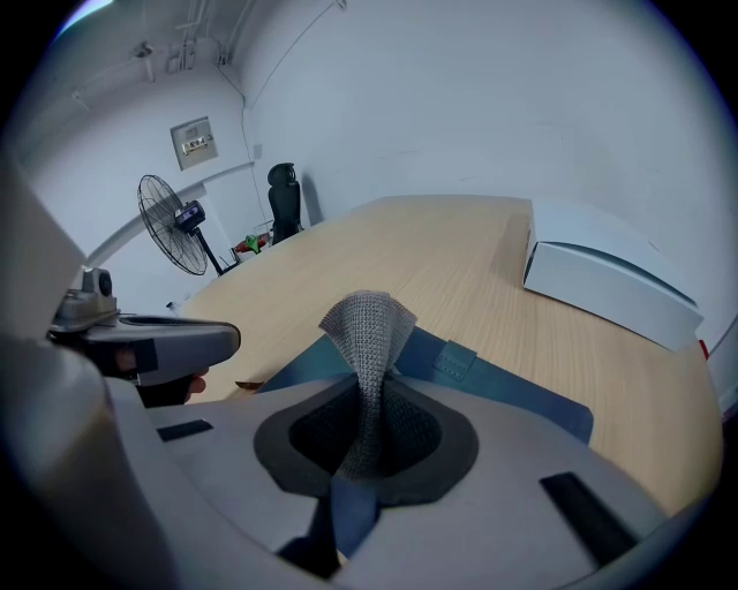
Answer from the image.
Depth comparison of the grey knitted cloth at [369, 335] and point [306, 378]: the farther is point [306, 378].
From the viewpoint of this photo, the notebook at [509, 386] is 82 millimetres away.
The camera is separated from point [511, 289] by 170 millimetres.
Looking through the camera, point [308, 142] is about 1065 millimetres away.
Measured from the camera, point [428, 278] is 223 millimetres away.
